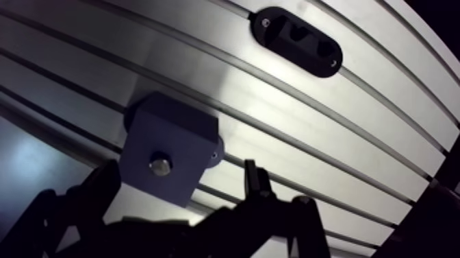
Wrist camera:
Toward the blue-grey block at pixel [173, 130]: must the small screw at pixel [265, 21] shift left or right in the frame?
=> left
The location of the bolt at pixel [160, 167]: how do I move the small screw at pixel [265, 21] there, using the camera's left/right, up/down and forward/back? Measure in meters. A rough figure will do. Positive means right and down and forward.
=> -0.09, 0.14, -0.02
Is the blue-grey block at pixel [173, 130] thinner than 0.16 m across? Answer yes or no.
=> yes
